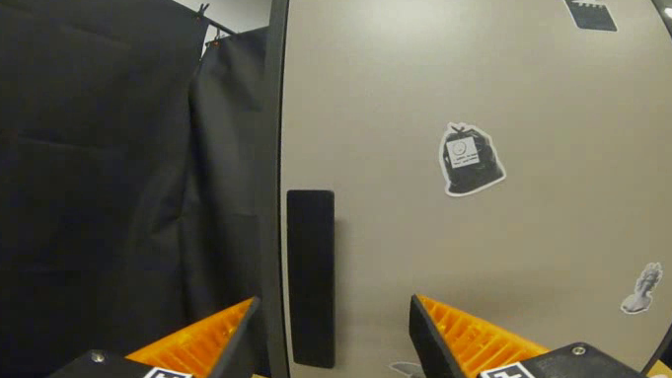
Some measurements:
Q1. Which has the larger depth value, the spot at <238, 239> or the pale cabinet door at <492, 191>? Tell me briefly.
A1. The spot at <238, 239>, I'd say.

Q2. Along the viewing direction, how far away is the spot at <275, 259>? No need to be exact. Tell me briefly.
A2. The spot at <275, 259> sits about 22 cm away.

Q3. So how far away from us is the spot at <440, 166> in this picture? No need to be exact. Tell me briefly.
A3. Looks like 20 cm.

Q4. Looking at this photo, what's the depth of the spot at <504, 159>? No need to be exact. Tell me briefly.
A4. Around 19 cm.

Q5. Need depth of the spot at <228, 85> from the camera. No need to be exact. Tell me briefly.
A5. Approximately 111 cm.

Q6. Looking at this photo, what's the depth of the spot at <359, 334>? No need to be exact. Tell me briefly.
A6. Approximately 21 cm.

